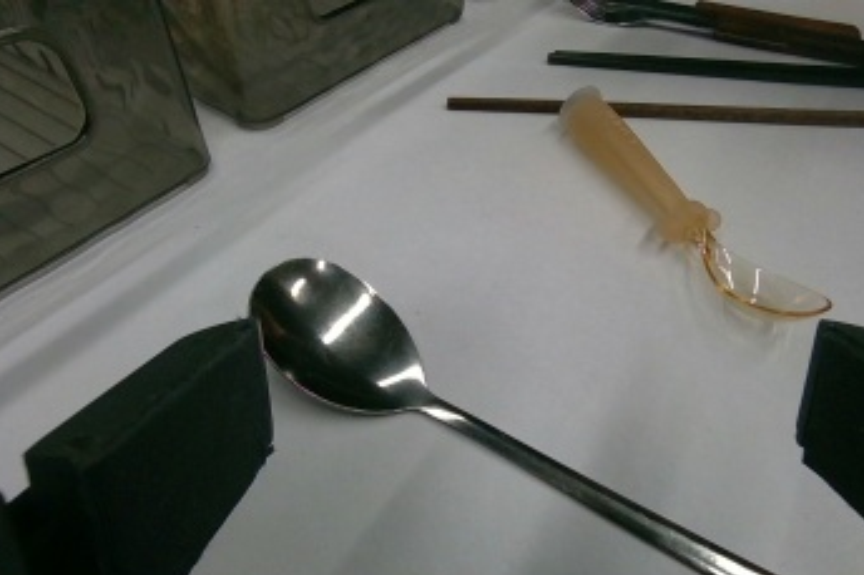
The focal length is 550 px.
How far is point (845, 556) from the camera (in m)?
0.134
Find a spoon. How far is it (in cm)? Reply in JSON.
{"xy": [772, 295], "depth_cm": 18.9}
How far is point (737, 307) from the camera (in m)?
0.184
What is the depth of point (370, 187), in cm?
20.1
